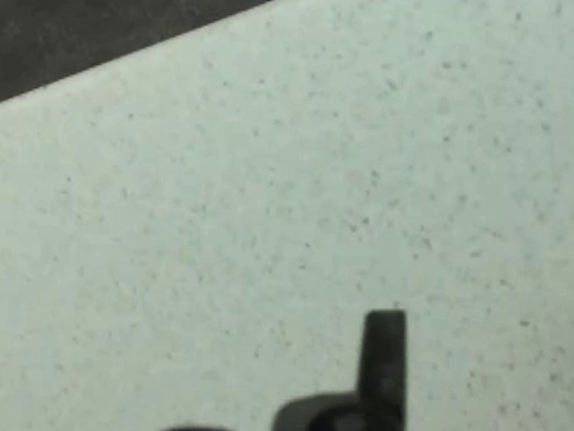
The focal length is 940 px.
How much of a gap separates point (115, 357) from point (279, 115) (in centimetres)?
13.6

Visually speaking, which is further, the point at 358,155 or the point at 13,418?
the point at 13,418

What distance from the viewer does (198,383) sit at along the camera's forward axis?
349 millimetres

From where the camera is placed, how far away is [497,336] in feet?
0.856

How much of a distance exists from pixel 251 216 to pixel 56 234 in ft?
0.344

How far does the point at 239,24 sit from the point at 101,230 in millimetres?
107

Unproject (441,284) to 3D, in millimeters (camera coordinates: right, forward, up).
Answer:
(45, 269, -20)

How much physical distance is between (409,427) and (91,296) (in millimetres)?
147

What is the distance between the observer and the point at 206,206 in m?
0.324

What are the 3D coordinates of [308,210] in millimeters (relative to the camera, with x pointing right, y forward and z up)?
(7, 295, 2)

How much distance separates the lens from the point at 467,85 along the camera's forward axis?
249 mm

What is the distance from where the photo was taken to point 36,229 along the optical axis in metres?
0.389

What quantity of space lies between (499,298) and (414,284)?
2.8 centimetres

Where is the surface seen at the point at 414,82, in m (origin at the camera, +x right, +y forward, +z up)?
(0.036, 0.260, 0.037)

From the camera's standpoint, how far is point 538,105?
0.777 ft

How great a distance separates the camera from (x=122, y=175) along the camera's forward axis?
34.7 centimetres

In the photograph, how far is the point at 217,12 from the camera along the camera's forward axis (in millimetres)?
1472

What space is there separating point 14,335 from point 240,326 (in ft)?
0.445

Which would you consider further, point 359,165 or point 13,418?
point 13,418

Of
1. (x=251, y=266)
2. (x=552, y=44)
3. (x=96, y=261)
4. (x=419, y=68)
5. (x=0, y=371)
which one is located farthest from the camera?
(x=0, y=371)

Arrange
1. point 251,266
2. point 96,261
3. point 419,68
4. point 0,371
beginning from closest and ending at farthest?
point 419,68 → point 251,266 → point 96,261 → point 0,371

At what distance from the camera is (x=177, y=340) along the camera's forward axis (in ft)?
1.151
